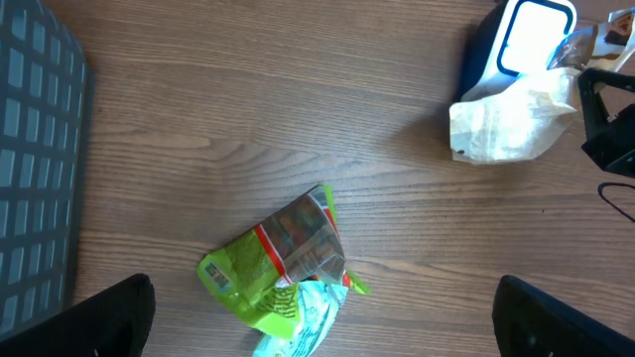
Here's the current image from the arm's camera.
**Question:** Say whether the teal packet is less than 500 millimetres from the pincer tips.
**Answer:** Yes.

